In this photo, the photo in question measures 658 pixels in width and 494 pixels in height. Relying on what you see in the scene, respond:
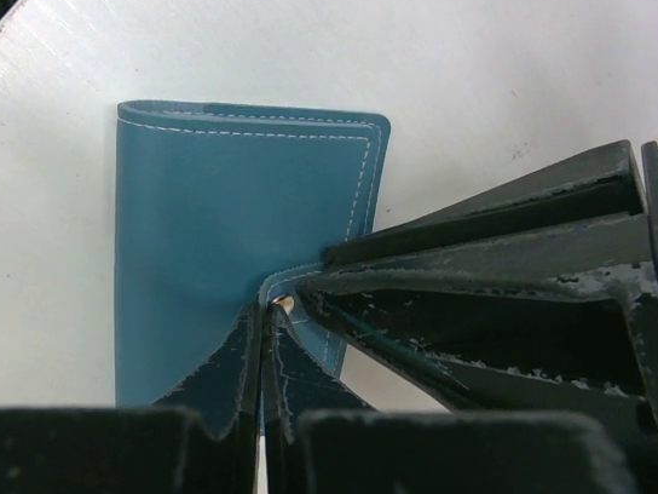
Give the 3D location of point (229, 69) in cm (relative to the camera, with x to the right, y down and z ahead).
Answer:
(-2.7, -4.7, 13.8)

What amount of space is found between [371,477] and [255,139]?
124 mm

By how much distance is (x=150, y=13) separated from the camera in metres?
0.12

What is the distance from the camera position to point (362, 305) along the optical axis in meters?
0.14

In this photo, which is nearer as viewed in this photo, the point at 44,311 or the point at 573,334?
the point at 573,334

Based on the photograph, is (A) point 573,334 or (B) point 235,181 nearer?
(A) point 573,334

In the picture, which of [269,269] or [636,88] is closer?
[269,269]

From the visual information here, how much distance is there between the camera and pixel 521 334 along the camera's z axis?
0.12 meters

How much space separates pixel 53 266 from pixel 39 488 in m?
0.12

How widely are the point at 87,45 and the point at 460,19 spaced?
0.11m

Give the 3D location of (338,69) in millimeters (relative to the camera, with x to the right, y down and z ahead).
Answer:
(2, -51, 153)

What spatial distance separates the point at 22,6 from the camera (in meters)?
0.11

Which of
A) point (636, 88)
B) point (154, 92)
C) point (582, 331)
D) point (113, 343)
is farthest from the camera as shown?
point (636, 88)

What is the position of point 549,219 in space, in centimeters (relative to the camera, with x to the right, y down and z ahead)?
(5.1, -0.6, 12.8)

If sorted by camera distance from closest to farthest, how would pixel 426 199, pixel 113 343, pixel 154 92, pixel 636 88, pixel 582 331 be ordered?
pixel 582 331 → pixel 154 92 → pixel 113 343 → pixel 426 199 → pixel 636 88

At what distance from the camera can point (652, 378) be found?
0.09 meters

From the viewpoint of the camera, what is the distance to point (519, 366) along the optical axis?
0.394 ft

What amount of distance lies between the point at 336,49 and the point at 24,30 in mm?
81

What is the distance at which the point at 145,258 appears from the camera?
5.63 inches

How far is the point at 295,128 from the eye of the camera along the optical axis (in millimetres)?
150

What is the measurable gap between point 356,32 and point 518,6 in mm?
58

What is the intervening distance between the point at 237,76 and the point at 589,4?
0.408 ft

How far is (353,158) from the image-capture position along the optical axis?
162 millimetres
